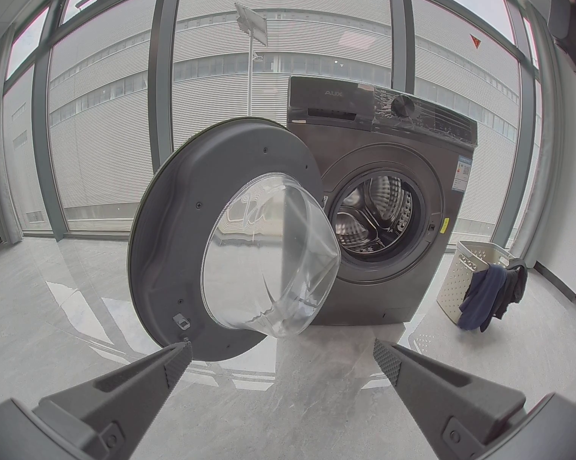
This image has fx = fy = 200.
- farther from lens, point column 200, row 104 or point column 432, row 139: Point column 200, row 104
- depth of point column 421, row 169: 49.5 centimetres
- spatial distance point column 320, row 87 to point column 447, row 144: 39.2 centimetres
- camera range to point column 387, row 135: 46.0 centimetres
